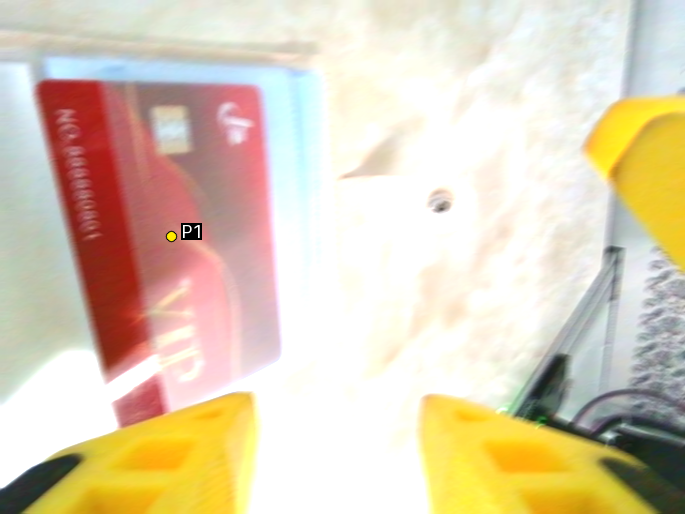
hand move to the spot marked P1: left 43 mm; up 31 mm; forward 29 mm
